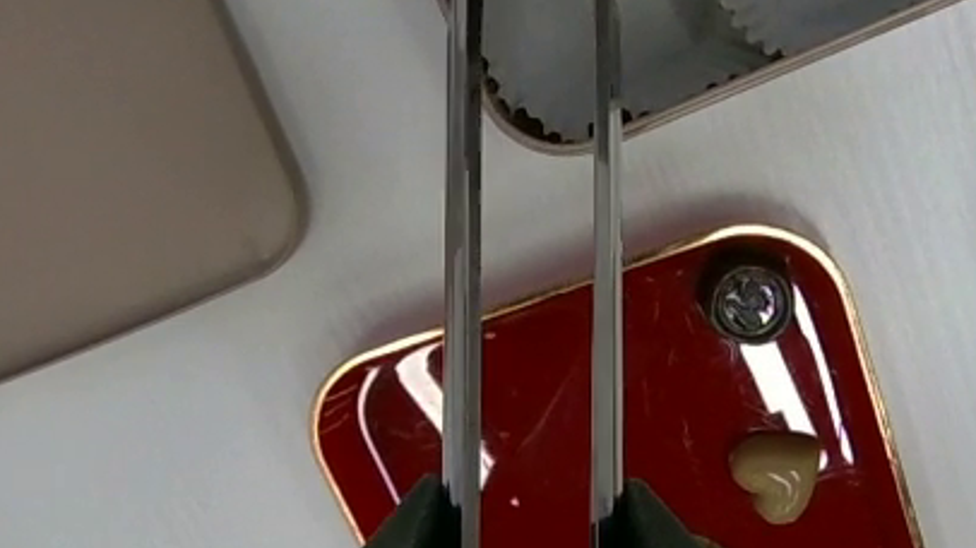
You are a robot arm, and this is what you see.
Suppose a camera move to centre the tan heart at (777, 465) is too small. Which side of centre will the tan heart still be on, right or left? right
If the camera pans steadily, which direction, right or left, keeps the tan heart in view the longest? right
